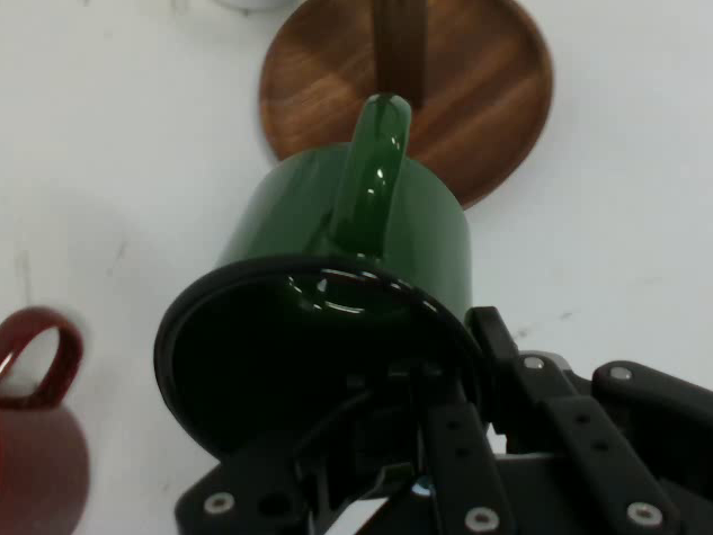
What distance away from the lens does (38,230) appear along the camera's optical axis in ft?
1.10

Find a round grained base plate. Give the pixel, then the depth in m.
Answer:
(469, 77), 0.340 m

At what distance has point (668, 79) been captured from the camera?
0.34 metres

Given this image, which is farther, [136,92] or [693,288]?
[136,92]

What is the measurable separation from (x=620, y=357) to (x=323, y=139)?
170 mm

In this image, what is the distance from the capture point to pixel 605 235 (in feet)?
1.04

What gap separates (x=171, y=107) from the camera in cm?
35.5

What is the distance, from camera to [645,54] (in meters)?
0.35

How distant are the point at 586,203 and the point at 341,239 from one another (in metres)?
0.20

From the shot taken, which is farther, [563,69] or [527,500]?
[563,69]

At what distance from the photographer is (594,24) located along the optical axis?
35.7 cm

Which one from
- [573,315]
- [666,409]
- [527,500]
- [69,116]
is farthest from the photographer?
[69,116]

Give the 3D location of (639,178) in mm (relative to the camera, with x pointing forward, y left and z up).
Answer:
(326, -134, 42)

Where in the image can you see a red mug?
(29, 437)

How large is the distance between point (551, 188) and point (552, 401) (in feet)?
0.71

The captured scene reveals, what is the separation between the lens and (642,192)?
32.3 centimetres

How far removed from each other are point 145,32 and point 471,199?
20.1 cm

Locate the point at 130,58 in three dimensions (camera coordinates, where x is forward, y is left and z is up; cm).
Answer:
(36.7, 12.1, 11.2)

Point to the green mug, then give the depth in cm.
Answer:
[356, 257], 15.2 cm

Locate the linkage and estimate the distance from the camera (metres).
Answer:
[581,447], 0.109 metres

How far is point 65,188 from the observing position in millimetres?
343
